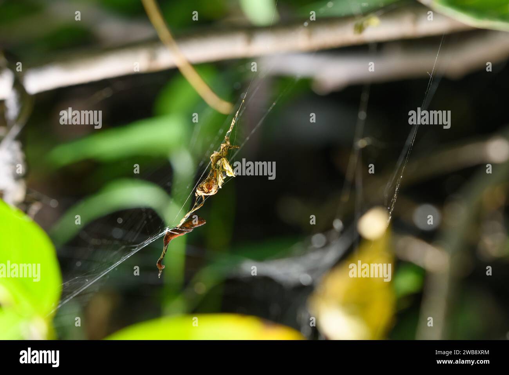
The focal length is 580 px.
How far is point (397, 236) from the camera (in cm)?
21.0
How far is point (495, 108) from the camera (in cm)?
21.0
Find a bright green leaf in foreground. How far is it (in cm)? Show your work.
Location: (207, 329)
Edges: (108, 338), (295, 330)
Span in the image = sqrt((295 - 108)**2 + (338 - 330)**2) = 187 px
True span ~ 5.5 cm
Depth = focal length * true span / span in the image = 580 * 5.5 / 187 = 17.1 cm
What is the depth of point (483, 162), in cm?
20.4
